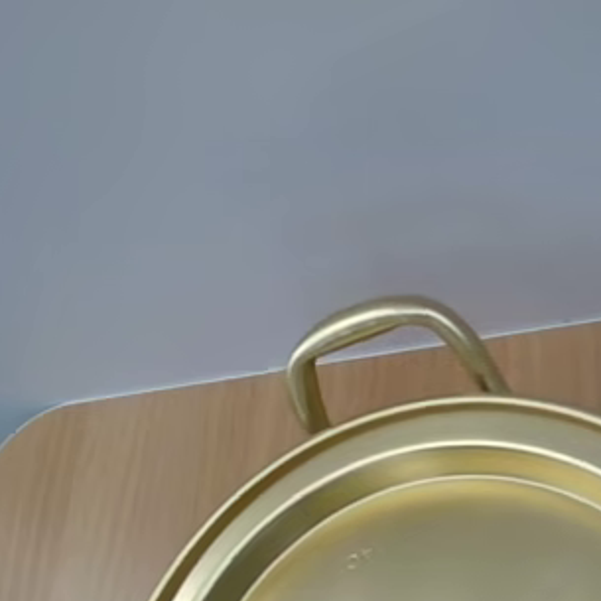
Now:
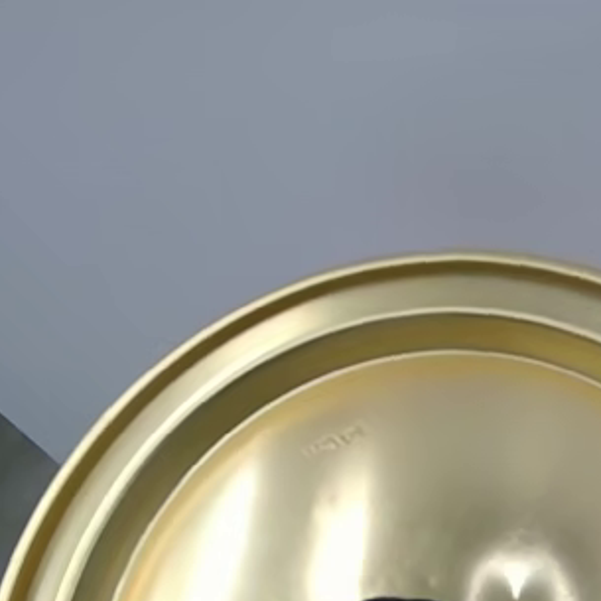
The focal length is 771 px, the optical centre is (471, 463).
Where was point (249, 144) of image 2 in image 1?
out of view
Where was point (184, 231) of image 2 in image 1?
out of view
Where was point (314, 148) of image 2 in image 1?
out of view
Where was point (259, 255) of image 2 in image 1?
out of view
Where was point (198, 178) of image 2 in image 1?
out of view
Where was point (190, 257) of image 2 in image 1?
out of view
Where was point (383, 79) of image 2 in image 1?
out of view
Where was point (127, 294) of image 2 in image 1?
out of view
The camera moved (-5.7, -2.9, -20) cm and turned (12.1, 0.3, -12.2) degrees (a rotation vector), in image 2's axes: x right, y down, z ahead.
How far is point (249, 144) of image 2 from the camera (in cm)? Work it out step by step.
Match in image 1: out of view, so can't triangulate
Depth ≈ 28.1 cm
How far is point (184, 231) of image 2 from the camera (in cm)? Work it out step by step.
Match in image 1: out of view, so can't triangulate
Depth ≈ 32.5 cm
